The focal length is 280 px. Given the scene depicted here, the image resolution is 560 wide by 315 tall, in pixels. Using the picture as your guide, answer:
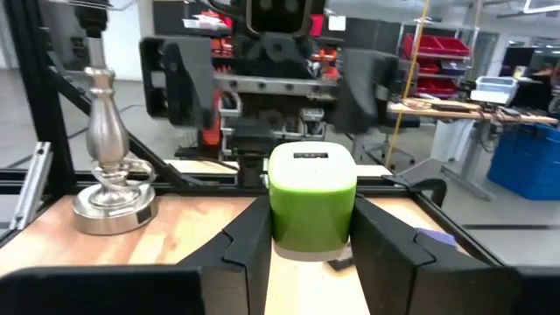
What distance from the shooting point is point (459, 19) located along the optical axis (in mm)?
4507

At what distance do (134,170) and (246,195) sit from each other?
8.12 inches

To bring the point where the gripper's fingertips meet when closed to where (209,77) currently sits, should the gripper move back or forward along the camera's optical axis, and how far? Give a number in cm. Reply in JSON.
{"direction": "forward", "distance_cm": 4.5}

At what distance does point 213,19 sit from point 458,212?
7.908 ft

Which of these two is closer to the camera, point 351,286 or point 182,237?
point 351,286

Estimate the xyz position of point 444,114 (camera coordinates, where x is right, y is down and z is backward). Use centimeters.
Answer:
(119.4, -32.4, -205.7)

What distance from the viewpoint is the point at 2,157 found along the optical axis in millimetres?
2275

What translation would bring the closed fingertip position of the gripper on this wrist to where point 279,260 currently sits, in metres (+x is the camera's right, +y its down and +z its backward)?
(-0.013, 0.128, -0.298)

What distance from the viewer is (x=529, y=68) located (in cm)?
371.9

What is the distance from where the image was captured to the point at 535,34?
4684mm

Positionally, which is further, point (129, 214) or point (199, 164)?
point (199, 164)

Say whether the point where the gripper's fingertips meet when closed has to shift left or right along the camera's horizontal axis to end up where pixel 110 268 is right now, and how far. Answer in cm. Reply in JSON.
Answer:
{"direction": "left", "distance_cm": 3.2}

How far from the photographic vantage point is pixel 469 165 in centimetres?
264.6

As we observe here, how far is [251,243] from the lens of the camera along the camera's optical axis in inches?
2.68

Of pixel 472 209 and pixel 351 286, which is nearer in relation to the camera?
pixel 351 286

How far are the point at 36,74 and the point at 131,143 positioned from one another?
169mm

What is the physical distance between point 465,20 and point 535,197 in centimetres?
338.2

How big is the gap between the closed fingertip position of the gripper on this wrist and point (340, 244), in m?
0.02

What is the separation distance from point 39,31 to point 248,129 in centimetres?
35.0

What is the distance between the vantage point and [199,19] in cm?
216.3

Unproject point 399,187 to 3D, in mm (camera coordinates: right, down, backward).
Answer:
(259, 64, -617)

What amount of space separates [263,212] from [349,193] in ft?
0.09

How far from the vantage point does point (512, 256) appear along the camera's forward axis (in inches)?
68.26

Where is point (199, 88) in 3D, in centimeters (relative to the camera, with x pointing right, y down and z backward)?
(-4.2, -3.6, -14.7)

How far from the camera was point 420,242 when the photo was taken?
0.07 metres

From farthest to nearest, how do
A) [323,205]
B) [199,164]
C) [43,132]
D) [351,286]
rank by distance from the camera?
[199,164]
[43,132]
[351,286]
[323,205]

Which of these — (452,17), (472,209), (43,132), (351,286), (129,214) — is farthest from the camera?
(452,17)
